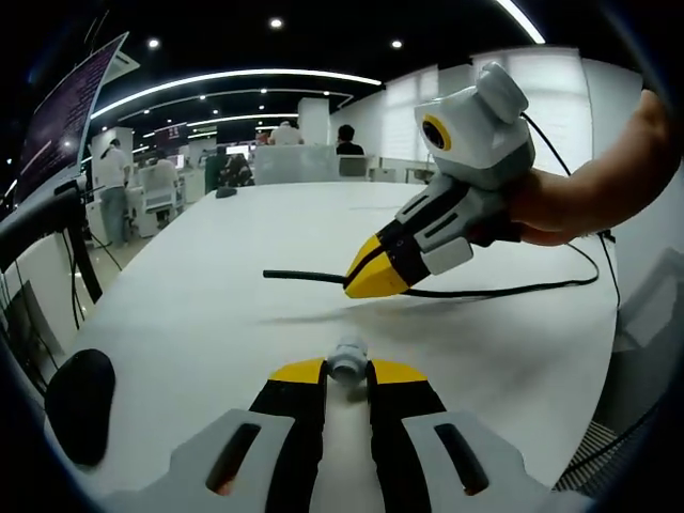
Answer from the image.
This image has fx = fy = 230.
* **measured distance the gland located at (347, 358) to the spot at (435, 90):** 159.8 inches.
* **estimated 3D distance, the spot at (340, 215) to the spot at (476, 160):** 16.0 inches.
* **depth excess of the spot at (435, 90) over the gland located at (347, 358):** 101.9 inches.
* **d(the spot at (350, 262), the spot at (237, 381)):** 7.8 inches.
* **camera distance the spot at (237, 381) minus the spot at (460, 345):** -1.4 inches.
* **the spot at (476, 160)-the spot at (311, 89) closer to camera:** The spot at (476, 160).
